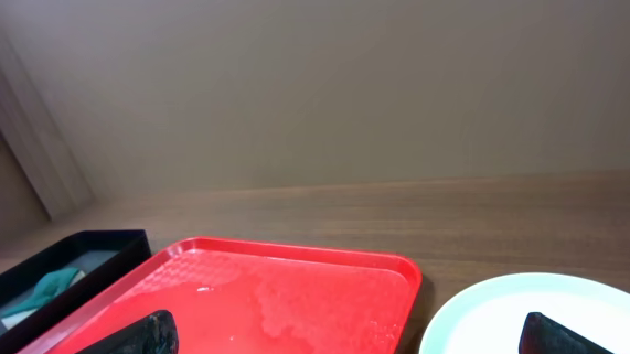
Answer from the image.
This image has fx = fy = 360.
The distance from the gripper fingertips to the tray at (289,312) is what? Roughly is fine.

31 cm.

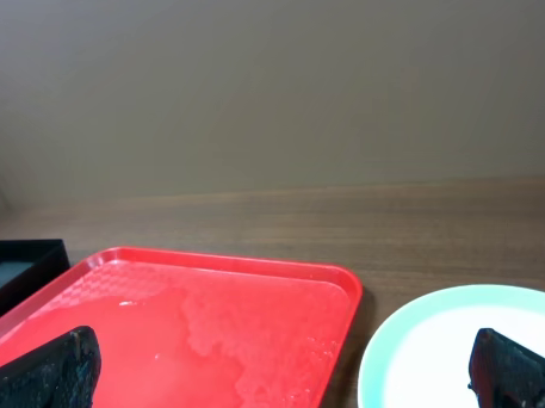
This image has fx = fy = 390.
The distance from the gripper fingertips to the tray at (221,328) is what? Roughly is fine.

31 cm.

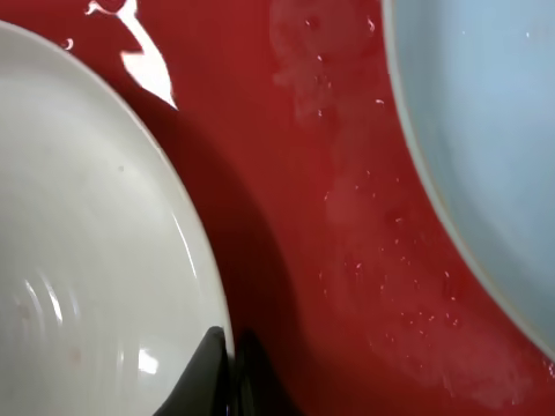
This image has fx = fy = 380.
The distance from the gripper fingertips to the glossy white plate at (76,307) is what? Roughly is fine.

5 cm.

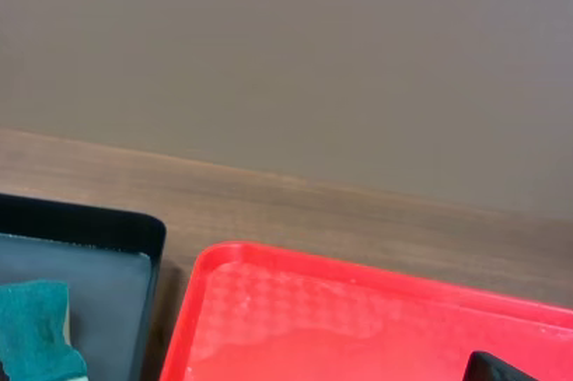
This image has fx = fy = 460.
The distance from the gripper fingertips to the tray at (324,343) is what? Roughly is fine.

27 cm.

